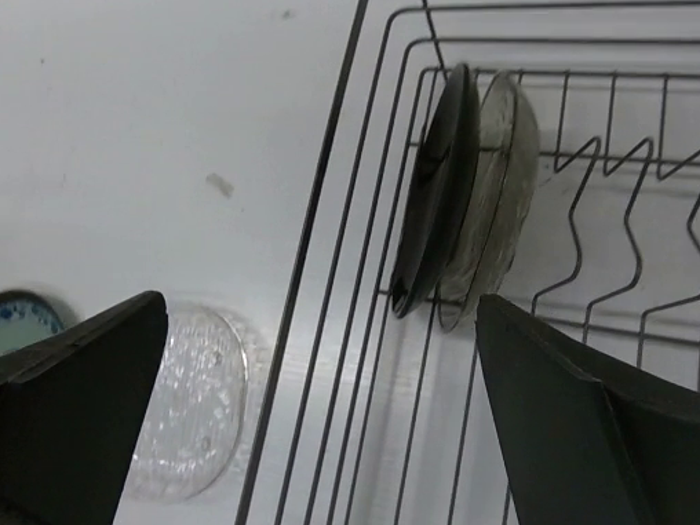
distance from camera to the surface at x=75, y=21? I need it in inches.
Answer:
22.0in
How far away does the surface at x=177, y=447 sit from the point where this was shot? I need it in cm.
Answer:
40.5cm
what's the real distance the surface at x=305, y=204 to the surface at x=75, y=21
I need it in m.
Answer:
0.363m
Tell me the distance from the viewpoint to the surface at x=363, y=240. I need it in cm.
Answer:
40.1cm
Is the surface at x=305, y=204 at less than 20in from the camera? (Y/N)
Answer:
Y
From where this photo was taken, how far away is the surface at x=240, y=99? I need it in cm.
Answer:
46.6cm
